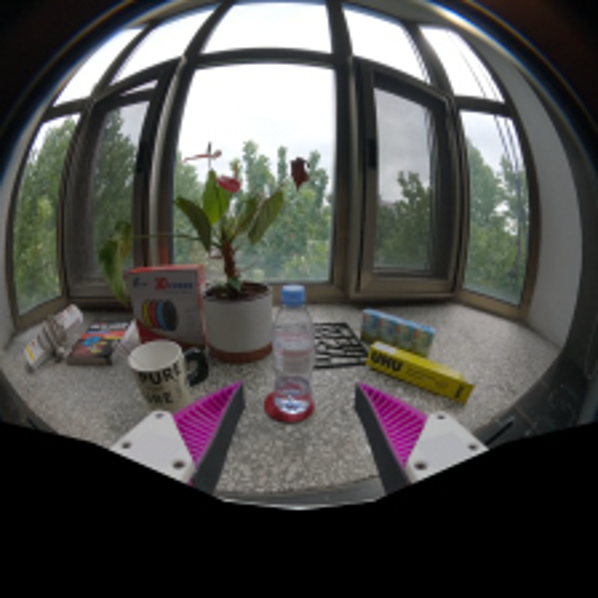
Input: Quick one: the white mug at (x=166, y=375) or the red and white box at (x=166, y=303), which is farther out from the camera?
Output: the red and white box
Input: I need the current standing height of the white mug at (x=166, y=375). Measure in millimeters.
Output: 131 mm
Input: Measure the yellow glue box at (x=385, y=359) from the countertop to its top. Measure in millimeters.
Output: 54 mm
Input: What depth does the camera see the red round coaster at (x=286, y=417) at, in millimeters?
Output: 357 mm
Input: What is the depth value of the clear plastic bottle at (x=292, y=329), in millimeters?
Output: 309 mm
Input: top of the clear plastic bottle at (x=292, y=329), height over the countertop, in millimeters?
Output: 217 mm
